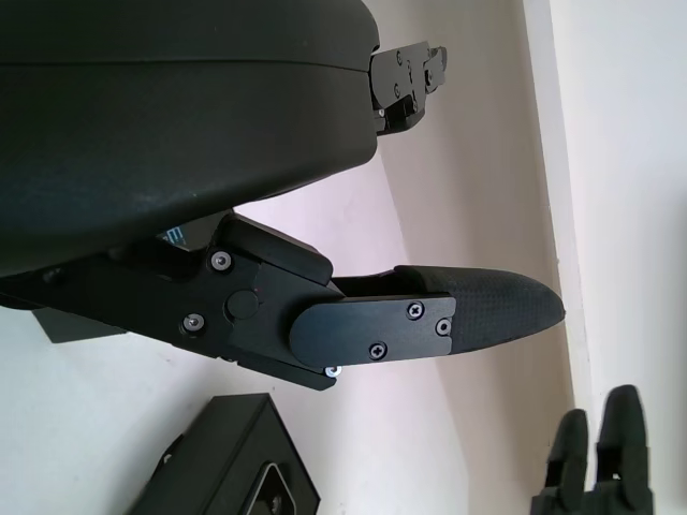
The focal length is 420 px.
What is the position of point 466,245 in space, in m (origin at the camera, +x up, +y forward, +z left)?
(0.011, 0.537, -0.158)

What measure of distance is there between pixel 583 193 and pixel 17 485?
20.29 inches

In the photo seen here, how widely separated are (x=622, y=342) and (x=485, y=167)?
29.5 centimetres

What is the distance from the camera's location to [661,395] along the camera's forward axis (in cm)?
55.8

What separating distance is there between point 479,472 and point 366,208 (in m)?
0.590

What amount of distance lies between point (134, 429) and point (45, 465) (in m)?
0.037

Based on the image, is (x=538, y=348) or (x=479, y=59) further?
(x=538, y=348)

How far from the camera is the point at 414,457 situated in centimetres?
51.0

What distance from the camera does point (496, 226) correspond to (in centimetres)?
51.2

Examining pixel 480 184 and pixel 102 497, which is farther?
pixel 480 184

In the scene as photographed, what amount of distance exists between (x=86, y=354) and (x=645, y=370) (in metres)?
0.637

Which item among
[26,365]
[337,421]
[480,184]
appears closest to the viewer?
[26,365]

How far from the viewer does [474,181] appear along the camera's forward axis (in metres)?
0.494

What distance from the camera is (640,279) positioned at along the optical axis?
1.606 feet

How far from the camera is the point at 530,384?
0.616 m

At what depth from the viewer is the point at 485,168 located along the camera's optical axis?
1.579 feet

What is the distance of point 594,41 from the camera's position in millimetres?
393

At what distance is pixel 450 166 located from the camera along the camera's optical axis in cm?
49.4

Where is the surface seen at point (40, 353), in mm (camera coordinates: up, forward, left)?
(-37, 156, 113)

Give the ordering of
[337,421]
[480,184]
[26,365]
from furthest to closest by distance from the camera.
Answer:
[480,184] → [337,421] → [26,365]

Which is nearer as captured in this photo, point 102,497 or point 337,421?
point 102,497

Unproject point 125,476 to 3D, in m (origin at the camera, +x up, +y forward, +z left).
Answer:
(-0.096, 0.179, 0.093)
